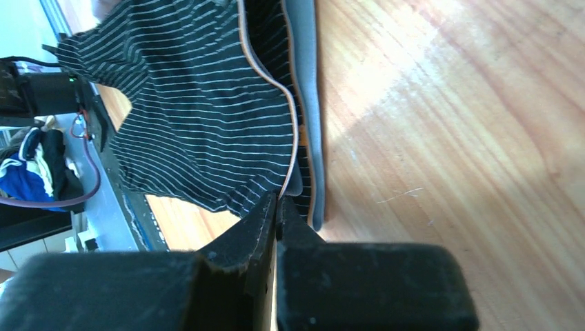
Prompt: Depth of the spot at pixel (x=434, y=125) from the viewer (centimeters)?
Response: Around 10.5 centimetres.

Prompt: What is the distance between the camera and the spot at pixel (x=150, y=198) (centimeters)?
Response: Around 36.1 centimetres.

Prompt: Distance from camera: which is greater, the spot at pixel (x=241, y=256) or the spot at pixel (x=470, y=229)?
Response: The spot at pixel (x=470, y=229).

Prompt: I wonder if the spot at pixel (x=339, y=58) is further away from the camera than the spot at pixel (x=481, y=96). Answer yes or no.
Response: Yes.

Prompt: What's the depth to the spot at pixel (x=430, y=107) (centimeters)?
Response: Around 10.5 centimetres.

Prompt: How much is the distance from the spot at pixel (x=434, y=125) to the spot at pixel (x=339, y=58) (centimeters)?
Response: Around 4.9 centimetres.

